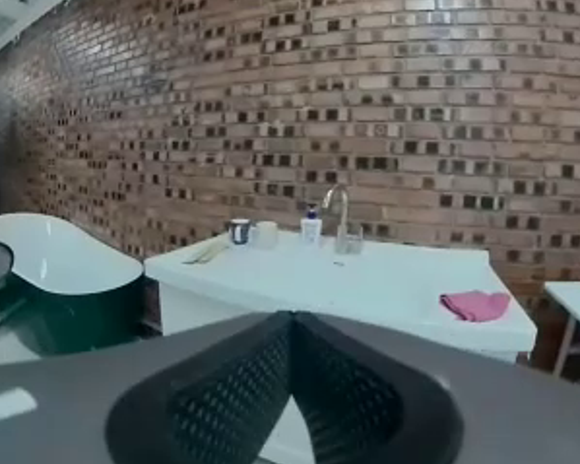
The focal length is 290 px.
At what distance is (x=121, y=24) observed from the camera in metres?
1.377

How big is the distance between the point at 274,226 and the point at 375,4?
0.953 metres

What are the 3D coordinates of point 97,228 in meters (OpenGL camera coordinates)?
(-1.246, -0.018, -1.744)

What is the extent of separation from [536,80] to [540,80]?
1.5 centimetres

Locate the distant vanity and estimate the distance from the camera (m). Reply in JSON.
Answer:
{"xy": [344, 280], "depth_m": 0.858}

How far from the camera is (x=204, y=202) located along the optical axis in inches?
53.06

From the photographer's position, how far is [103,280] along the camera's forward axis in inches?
52.90

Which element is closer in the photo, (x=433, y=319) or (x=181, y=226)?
(x=433, y=319)

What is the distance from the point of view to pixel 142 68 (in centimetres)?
135.8

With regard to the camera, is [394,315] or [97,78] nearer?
[394,315]

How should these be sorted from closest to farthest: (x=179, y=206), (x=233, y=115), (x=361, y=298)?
1. (x=361, y=298)
2. (x=233, y=115)
3. (x=179, y=206)

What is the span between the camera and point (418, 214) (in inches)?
39.40

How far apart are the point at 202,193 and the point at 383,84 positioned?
3.032 ft

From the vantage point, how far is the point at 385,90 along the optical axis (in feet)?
3.081

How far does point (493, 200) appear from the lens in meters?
0.888

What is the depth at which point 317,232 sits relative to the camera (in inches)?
42.46

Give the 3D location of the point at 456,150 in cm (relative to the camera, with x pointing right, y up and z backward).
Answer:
(58.0, 26.3, -89.8)

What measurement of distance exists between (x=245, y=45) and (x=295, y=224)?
31.96 inches
